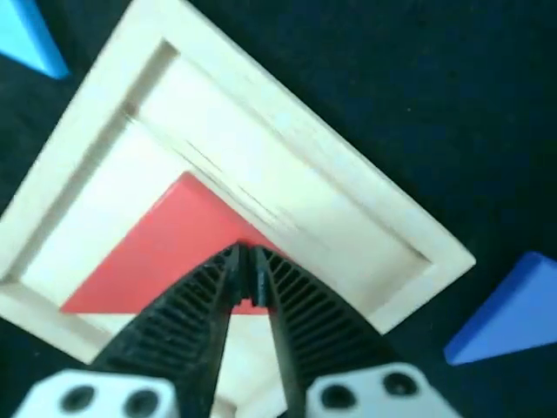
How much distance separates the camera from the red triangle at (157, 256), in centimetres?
Roughly 13.2 cm from the viewpoint.
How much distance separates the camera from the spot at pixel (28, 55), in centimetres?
Roughly 10.6 cm from the viewpoint.
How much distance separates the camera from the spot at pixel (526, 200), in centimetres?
Roughly 12.1 cm from the viewpoint.
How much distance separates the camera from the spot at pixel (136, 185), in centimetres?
Roughly 12.4 cm from the viewpoint.
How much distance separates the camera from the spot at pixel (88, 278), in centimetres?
Roughly 13.7 cm from the viewpoint.
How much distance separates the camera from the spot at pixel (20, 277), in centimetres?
Roughly 14.1 cm from the viewpoint.
